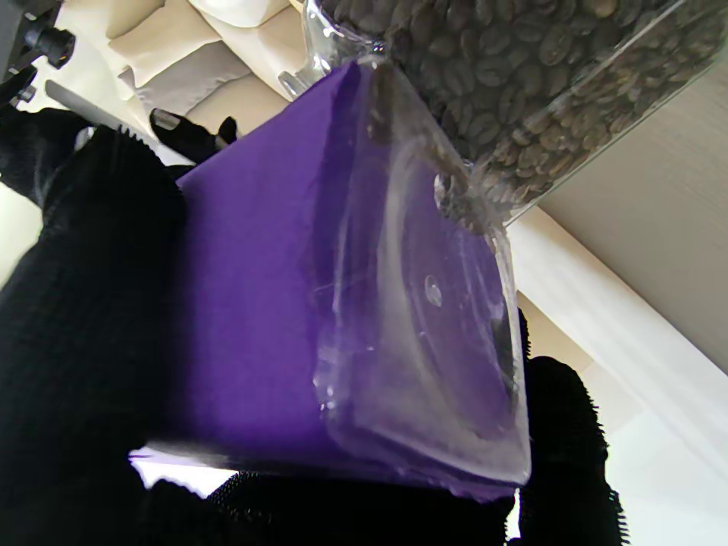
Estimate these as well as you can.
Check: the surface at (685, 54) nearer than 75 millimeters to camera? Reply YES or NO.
NO
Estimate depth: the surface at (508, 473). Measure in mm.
about 91 millimeters
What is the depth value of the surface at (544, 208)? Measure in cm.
about 45.6 centimeters
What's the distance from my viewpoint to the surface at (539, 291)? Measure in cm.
about 42.3 centimeters
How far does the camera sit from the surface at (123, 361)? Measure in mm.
about 59 millimeters
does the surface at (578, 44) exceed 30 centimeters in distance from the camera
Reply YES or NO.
NO
